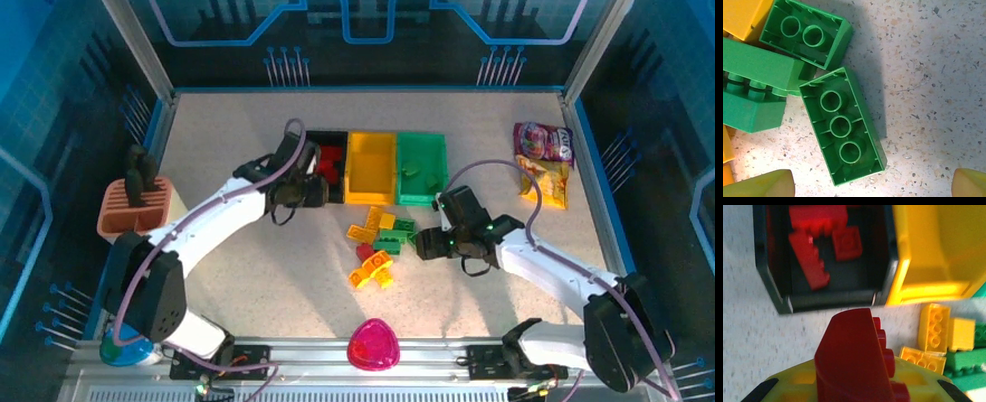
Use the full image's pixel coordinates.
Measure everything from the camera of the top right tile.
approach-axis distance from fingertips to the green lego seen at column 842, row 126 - 4.7 cm.
